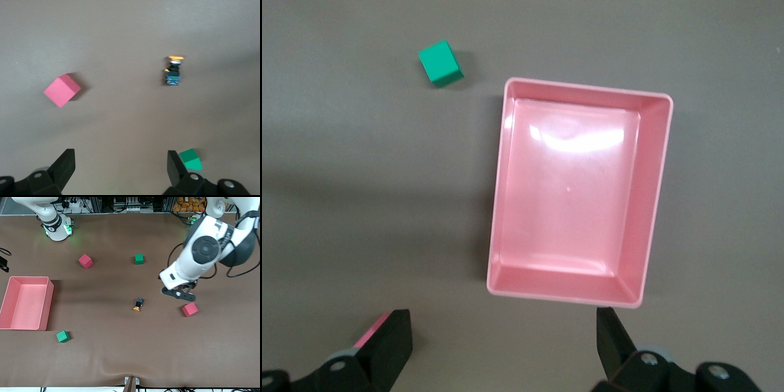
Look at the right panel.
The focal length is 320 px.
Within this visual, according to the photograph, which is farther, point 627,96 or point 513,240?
point 513,240

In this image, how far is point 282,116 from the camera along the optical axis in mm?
548

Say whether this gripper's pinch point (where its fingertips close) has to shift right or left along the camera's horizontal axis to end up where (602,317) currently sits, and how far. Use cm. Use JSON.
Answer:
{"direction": "right", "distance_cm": 4.5}

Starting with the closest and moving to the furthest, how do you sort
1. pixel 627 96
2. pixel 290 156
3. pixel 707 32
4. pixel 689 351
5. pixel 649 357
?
pixel 649 357, pixel 627 96, pixel 707 32, pixel 290 156, pixel 689 351

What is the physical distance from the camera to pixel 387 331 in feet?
0.41

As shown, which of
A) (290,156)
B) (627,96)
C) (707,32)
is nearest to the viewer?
(627,96)

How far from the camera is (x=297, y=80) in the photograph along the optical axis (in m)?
0.54

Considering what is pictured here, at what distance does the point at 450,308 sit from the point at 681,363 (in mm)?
457

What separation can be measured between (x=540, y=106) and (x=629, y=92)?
0.15m

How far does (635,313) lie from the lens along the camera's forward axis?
1.944ft

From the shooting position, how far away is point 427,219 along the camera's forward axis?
1.874 ft

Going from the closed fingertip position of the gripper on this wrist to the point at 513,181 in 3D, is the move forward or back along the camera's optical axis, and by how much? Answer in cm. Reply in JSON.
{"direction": "forward", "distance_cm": 39.9}

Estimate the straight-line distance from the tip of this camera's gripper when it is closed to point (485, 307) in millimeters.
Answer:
460

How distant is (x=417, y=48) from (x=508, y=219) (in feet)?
1.09

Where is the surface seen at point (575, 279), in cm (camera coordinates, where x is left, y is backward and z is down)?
(-9.0, -55.8, 14.6)

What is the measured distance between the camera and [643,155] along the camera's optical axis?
0.52 m

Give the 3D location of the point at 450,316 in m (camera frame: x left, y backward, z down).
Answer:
(0.141, -0.597, 0.228)

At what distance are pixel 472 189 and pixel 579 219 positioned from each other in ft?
0.66

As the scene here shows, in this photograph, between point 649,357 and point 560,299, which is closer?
point 649,357

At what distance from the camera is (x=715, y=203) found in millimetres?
561

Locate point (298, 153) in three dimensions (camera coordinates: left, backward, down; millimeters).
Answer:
(402, -556, -79)

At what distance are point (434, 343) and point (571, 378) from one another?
0.28 m

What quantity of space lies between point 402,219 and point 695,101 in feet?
1.82

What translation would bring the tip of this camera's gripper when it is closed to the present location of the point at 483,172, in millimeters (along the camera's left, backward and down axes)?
(61, -395, -105)

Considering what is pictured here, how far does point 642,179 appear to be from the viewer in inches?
20.34

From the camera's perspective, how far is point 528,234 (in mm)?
576

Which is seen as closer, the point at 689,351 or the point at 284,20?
the point at 284,20
